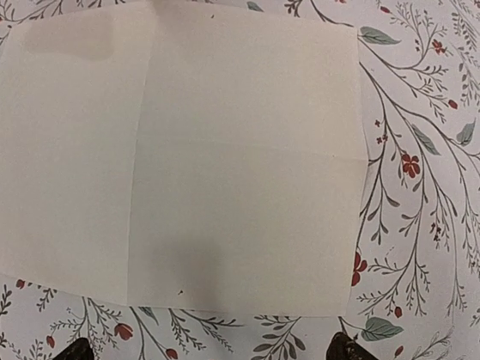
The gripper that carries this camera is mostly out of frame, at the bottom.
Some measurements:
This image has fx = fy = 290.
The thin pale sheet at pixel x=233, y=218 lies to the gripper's right.
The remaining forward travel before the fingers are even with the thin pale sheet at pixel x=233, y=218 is 3.1 in.
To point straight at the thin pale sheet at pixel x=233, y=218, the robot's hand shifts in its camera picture up.
